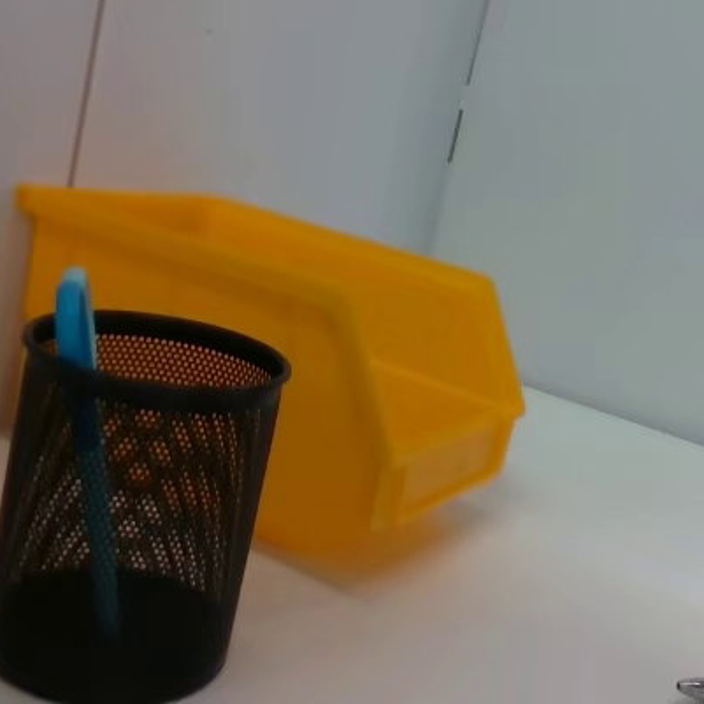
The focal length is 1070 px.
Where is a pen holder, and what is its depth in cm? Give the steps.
Location: (179, 395)
Edge pixels: (4, 493), (251, 528)
Apparent span = √((251 − 4)² + (528 − 493)²) = 249 px
Real span ≈ 7.3 cm
Depth = focal length × real span / apparent span = 1070 × 7.3 / 249 = 31.4 cm
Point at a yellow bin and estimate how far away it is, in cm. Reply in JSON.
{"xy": [402, 406], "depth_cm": 54.8}
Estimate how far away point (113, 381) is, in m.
0.300
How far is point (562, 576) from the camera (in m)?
0.498
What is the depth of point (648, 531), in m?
0.590
